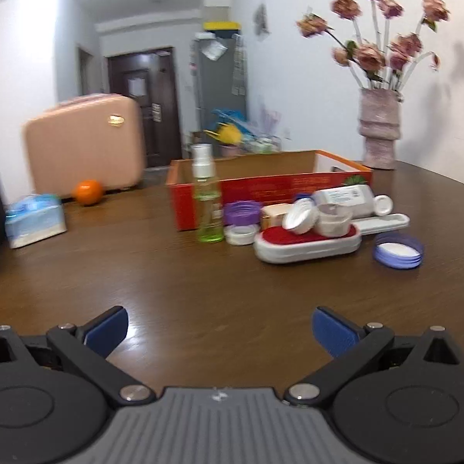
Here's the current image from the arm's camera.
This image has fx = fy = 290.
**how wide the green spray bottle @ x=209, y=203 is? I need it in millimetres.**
The true width of the green spray bottle @ x=209, y=203 is 35 millimetres.

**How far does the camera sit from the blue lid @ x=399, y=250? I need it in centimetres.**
From the viewpoint of this photo, the blue lid @ x=399, y=250 is 30.2 centimetres away.

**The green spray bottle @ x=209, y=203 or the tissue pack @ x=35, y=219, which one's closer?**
Looking at the tissue pack @ x=35, y=219 and the green spray bottle @ x=209, y=203, what sits nearer the lens is the green spray bottle.

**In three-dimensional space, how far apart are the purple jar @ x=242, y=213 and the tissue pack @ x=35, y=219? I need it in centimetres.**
The tissue pack @ x=35, y=219 lies at a distance from the purple jar @ x=242, y=213 of about 35.4 centimetres.

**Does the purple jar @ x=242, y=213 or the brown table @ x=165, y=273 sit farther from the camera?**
Ranking the purple jar @ x=242, y=213 and the brown table @ x=165, y=273 by depth, the farther comes out as the purple jar.

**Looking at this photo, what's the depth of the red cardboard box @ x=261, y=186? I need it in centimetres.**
The depth of the red cardboard box @ x=261, y=186 is 40.8 centimetres.

